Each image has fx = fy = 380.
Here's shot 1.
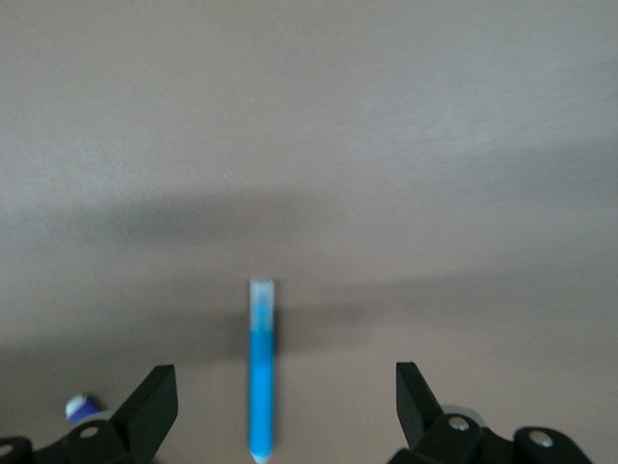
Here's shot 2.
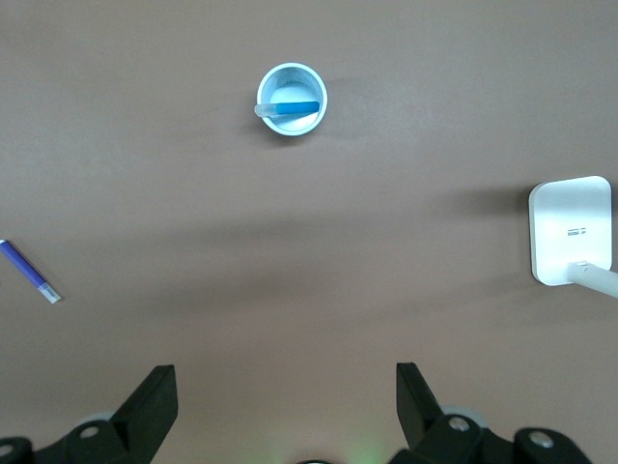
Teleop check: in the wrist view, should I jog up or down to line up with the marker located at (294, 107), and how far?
Move 19.1 cm up.
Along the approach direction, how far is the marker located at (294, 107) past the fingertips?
About 37.6 cm.
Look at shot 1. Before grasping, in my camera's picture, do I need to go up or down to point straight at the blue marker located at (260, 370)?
Should be down.
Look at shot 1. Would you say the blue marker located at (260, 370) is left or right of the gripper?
Left, I think.
